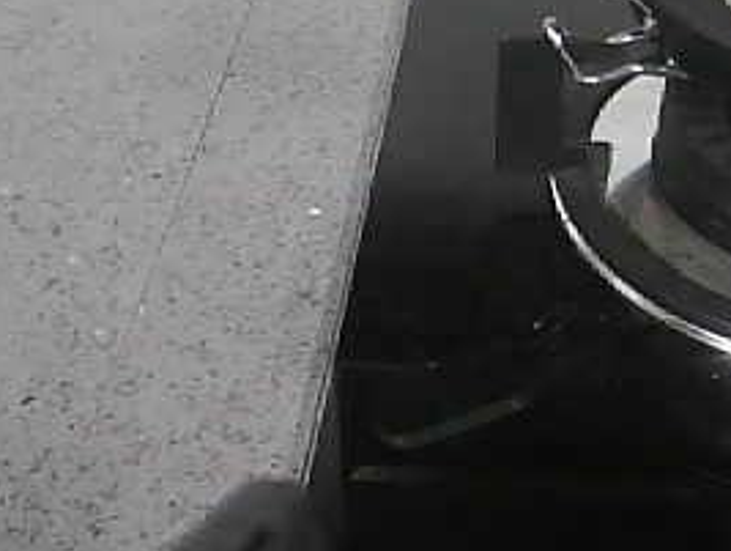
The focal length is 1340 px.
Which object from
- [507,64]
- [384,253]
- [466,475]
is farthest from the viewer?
[384,253]

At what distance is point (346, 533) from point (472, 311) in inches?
3.39

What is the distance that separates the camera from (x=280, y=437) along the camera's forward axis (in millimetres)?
371

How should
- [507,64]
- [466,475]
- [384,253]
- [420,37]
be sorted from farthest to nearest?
[420,37] → [384,253] → [507,64] → [466,475]

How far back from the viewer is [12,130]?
1.557ft

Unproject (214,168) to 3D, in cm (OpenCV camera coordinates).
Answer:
(-4.9, -3.5, 45.7)

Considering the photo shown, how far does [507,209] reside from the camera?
43.3 centimetres

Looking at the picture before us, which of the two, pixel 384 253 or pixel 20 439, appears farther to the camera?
pixel 384 253

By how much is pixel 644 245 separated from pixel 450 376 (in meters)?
0.07

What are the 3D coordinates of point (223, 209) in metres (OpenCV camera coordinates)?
(-0.045, -0.021, 0.442)

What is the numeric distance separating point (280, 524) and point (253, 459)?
0.846ft

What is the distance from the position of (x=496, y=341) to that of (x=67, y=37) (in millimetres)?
221

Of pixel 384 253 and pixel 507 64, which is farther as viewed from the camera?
pixel 384 253

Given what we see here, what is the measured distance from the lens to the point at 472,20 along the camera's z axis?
0.52 metres

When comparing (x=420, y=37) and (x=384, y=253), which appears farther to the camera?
(x=420, y=37)

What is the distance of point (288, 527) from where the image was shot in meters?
0.11

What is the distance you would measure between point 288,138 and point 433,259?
8.2 cm

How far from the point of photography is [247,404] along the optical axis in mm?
381

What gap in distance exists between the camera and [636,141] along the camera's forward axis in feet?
1.44

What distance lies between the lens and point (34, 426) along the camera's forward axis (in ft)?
1.24

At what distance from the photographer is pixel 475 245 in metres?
0.42

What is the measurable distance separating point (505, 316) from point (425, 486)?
0.221 feet

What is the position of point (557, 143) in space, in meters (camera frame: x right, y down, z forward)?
(0.060, -0.041, 0.417)
